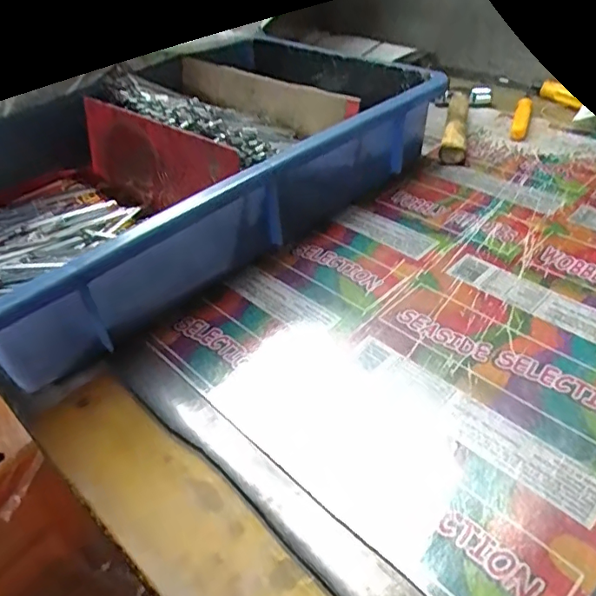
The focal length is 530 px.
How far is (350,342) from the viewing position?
33.7 cm

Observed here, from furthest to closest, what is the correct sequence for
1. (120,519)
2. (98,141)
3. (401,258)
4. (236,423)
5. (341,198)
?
1. (98,141)
2. (341,198)
3. (401,258)
4. (236,423)
5. (120,519)

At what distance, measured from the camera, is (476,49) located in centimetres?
62.7

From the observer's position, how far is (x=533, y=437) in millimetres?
276

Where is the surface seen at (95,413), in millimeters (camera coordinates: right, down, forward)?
(-122, 70, 317)

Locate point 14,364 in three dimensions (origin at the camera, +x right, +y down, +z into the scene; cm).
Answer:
(-16.9, 4.0, 31.3)

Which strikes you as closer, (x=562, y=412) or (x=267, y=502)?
(x=267, y=502)

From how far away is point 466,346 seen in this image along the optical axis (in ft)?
1.078

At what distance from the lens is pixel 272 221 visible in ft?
1.293

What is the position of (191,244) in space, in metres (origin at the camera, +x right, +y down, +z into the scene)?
(-0.071, -0.036, 0.351)

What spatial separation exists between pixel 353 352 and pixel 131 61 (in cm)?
39.4

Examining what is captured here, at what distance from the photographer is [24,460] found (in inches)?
17.00

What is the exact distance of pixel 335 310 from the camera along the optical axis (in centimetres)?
36.7

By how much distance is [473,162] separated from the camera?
497 mm

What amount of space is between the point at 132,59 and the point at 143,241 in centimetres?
30.8

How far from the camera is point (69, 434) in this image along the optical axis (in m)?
0.307

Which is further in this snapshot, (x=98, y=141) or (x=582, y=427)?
(x=98, y=141)

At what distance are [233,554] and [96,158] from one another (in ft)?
1.381

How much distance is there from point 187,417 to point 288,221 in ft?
0.574

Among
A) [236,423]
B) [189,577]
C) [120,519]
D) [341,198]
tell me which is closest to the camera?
[189,577]

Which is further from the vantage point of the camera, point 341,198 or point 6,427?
point 6,427

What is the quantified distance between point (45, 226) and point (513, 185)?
40.9 cm

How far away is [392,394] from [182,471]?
124mm
